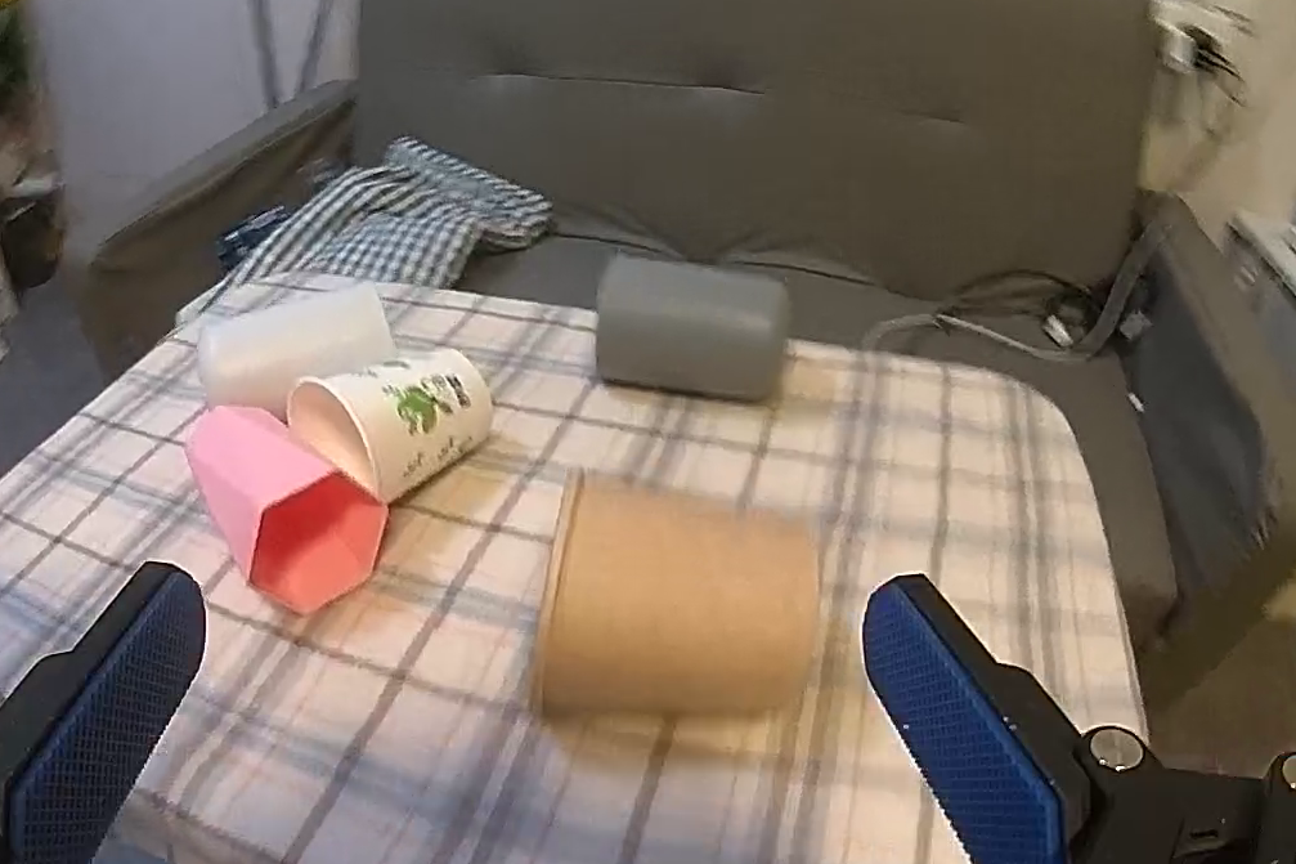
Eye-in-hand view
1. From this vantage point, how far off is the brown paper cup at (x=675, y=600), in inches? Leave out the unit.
9.5
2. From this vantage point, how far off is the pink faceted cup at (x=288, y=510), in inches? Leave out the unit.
11.9
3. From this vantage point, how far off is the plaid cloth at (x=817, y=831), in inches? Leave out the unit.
8.8
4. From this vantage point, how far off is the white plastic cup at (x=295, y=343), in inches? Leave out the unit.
15.7
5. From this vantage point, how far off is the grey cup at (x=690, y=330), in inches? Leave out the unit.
16.5
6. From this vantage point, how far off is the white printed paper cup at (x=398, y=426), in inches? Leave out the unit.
13.7
